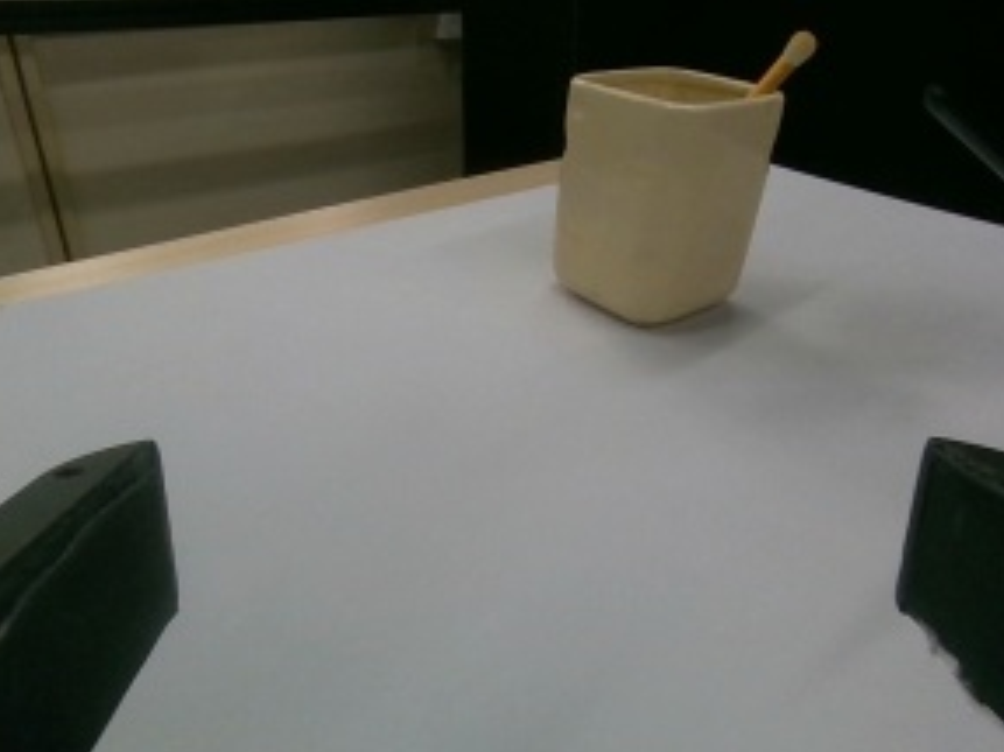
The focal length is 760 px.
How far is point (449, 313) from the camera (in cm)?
39.9
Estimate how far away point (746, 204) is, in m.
0.374
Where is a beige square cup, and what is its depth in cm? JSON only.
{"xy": [673, 134], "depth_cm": 33.4}
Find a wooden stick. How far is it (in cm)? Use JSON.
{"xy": [799, 47], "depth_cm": 34.8}
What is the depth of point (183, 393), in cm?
32.6
